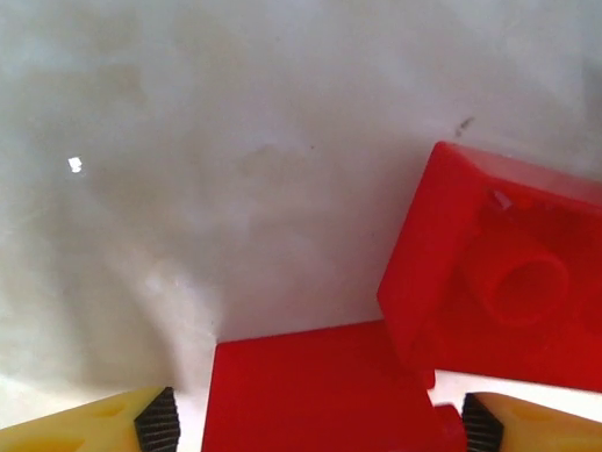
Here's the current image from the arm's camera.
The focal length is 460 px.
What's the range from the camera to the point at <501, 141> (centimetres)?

8.1

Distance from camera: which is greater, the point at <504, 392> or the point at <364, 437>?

point at <504, 392>

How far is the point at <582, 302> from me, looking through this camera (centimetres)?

6.9

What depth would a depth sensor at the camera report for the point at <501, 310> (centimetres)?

6.9

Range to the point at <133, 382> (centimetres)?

9.8

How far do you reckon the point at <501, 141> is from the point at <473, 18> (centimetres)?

2.2

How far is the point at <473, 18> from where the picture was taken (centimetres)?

7.2

